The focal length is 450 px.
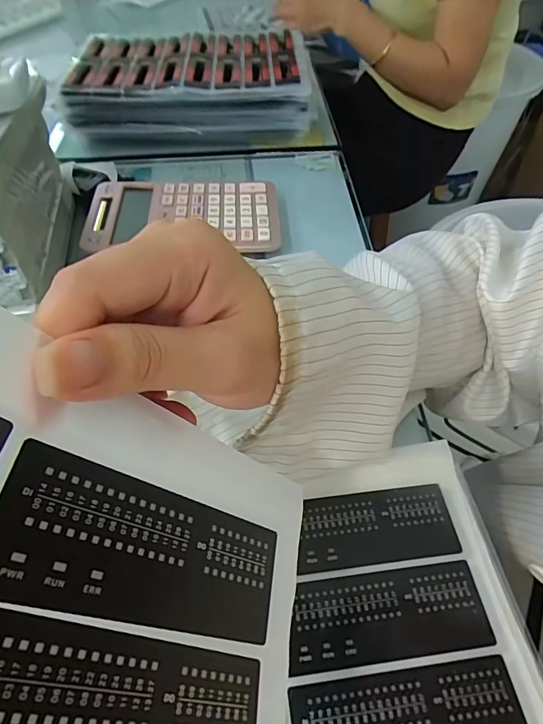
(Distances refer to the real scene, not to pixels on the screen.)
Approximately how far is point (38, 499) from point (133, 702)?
56 mm

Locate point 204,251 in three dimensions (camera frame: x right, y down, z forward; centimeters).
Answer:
(-2.2, -3.6, 14.6)

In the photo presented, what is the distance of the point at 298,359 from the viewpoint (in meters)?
0.168

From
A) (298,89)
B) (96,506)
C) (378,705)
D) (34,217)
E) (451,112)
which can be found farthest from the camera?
(451,112)

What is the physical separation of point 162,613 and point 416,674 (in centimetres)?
12.9

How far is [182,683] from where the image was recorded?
0.404 feet

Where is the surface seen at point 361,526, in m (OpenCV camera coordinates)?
(0.046, 0.084, 0.230)

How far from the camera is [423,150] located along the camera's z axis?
923 millimetres

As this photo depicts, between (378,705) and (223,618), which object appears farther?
(378,705)

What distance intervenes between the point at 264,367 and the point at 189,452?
0.039 m

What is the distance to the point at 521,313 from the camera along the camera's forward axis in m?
0.271

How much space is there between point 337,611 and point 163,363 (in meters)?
0.149

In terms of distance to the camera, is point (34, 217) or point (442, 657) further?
point (34, 217)

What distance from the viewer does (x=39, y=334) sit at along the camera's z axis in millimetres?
120

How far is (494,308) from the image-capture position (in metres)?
0.267

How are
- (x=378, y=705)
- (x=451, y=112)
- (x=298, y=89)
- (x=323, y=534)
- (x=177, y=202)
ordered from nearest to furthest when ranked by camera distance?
(x=378, y=705), (x=323, y=534), (x=177, y=202), (x=298, y=89), (x=451, y=112)

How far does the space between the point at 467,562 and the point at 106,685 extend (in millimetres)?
176

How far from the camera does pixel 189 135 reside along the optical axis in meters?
0.521

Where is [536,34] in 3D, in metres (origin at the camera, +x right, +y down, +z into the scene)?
(0.908, -1.121, 1.544)

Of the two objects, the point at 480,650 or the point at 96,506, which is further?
the point at 480,650

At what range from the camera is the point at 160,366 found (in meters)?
0.134

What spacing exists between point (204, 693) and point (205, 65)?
627 mm

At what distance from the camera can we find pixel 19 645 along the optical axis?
0.099 meters
